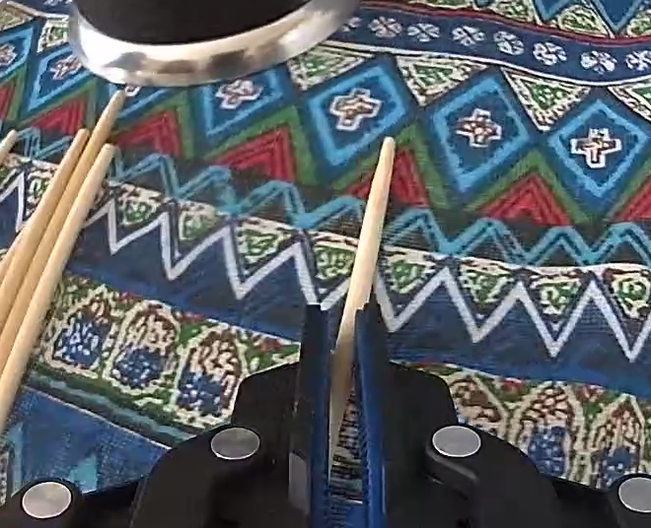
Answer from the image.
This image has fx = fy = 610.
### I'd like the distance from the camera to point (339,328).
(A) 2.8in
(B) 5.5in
B

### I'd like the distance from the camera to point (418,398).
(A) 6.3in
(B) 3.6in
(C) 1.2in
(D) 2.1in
B

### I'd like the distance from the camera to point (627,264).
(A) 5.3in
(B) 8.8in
A

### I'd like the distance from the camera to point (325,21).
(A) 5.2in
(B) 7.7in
B

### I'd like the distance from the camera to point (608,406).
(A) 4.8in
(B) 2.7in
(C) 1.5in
A

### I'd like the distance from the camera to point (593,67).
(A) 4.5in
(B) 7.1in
B

